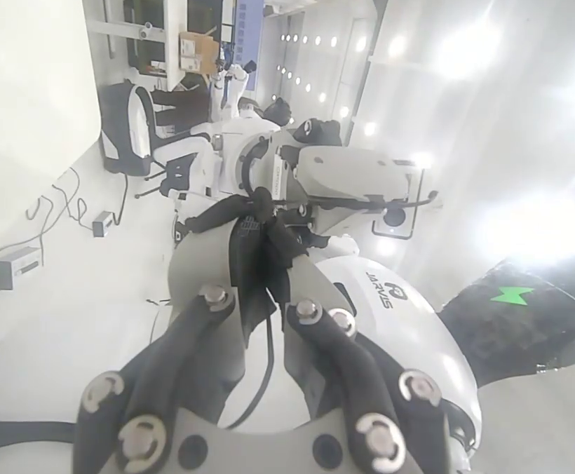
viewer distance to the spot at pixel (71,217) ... 194 centimetres.
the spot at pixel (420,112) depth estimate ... 470 centimetres.
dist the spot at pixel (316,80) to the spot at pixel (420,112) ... 279 centimetres.
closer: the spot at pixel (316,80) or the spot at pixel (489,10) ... The spot at pixel (489,10).
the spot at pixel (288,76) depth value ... 674 centimetres.
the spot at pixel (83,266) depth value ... 216 centimetres.
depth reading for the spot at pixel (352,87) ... 592 centimetres.
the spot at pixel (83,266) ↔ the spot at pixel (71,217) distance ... 41 centimetres.
